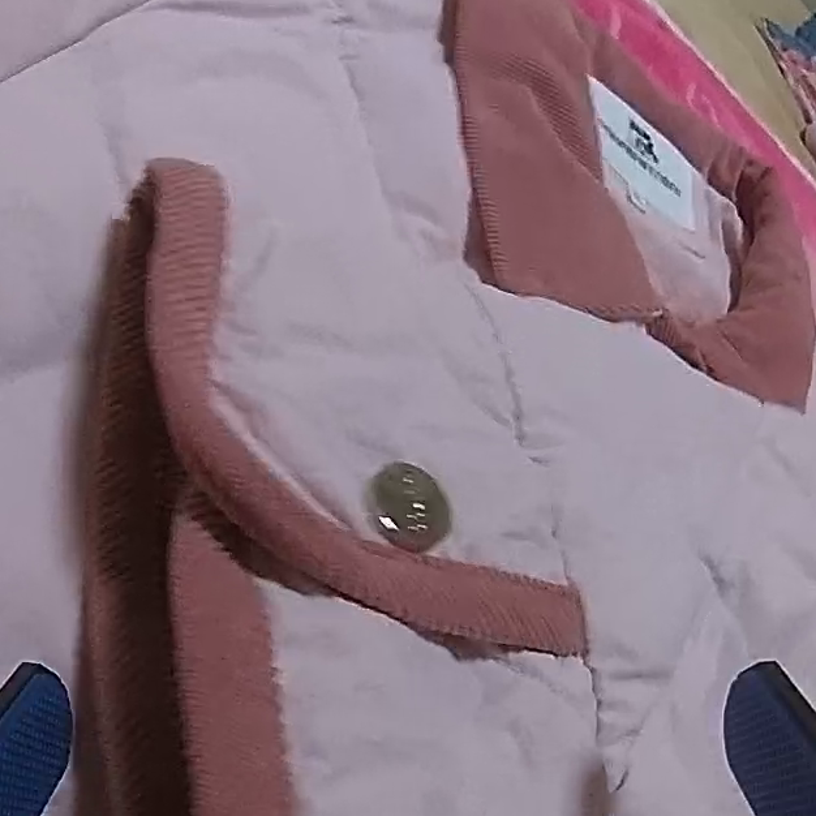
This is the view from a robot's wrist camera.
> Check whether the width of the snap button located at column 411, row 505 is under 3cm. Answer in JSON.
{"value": true}
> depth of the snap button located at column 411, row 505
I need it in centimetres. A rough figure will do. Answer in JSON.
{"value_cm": 13}
